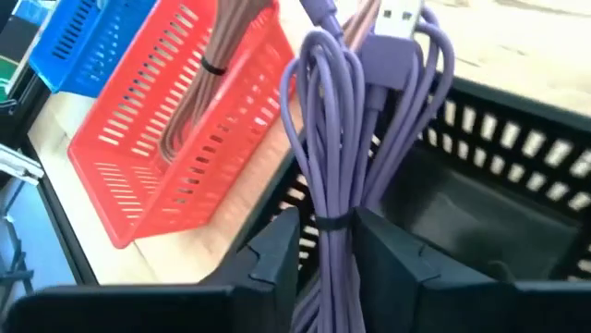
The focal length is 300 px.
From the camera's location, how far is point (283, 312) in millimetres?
70

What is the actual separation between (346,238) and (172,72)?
0.660 feet

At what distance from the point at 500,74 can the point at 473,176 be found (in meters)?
0.052

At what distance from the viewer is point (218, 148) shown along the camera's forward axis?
172mm

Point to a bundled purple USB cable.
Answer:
(346, 121)

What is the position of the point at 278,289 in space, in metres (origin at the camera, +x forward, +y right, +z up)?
(0.062, -0.005, -0.025)

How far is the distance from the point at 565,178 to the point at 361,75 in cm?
7.6

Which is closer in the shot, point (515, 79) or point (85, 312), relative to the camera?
point (85, 312)

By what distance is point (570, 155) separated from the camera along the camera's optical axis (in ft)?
0.290

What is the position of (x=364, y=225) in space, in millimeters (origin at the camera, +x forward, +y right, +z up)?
(88, 19, -17)

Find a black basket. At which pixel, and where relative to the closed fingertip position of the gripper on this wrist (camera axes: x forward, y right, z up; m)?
[517,186], offset (0.012, 0.078, 0.011)

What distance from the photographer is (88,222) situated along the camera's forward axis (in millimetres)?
283

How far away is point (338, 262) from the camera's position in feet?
0.321

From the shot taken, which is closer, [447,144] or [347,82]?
[347,82]

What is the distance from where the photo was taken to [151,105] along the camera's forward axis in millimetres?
234

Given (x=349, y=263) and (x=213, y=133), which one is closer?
(x=349, y=263)

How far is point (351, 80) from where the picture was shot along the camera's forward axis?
0.321 ft

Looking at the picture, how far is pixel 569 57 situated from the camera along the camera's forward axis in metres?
0.130

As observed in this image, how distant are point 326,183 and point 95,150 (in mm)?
203
